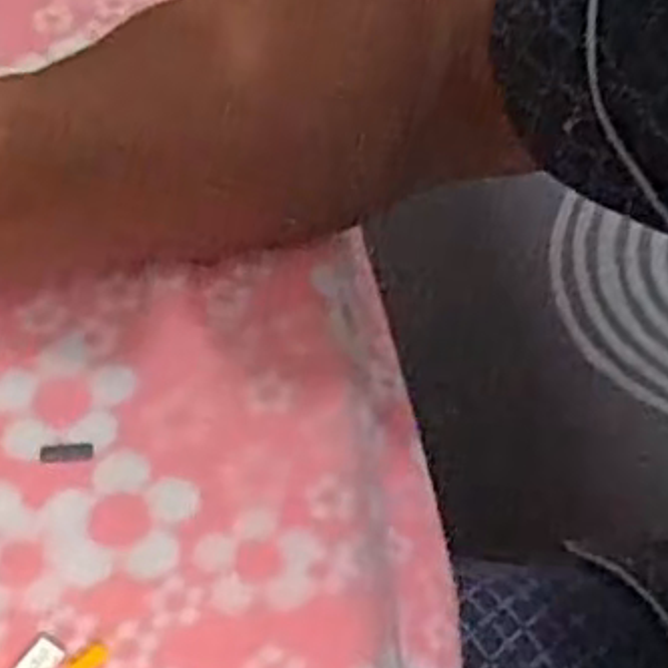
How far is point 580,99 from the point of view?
32.8 centimetres

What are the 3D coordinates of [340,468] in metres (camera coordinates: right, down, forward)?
(0.002, 0.041, 0.342)

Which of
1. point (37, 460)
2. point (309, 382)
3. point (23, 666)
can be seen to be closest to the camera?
point (23, 666)

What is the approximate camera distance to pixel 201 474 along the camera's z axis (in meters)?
0.332

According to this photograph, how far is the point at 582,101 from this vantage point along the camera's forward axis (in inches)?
12.90

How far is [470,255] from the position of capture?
0.726 meters

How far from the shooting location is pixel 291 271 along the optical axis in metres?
0.384

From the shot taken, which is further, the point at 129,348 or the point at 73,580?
the point at 129,348

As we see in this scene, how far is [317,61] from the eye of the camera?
36.8 cm

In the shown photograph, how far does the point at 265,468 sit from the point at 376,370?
0.630ft

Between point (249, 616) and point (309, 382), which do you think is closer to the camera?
point (249, 616)

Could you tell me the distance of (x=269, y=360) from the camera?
36.2 centimetres

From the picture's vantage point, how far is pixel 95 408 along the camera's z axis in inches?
13.40

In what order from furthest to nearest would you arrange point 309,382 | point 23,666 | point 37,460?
1. point 309,382
2. point 37,460
3. point 23,666

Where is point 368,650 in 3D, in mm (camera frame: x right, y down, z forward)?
(9, 89, 310)

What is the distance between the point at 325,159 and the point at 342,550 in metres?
0.133

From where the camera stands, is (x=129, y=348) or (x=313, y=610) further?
(x=129, y=348)

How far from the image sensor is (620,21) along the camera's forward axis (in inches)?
12.54

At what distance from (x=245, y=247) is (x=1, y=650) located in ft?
0.511

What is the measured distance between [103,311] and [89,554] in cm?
8.5

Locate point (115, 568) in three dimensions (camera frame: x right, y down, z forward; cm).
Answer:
(-6.2, 6.7, 31.0)

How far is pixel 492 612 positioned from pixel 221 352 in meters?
0.210

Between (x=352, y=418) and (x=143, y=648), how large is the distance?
0.332ft
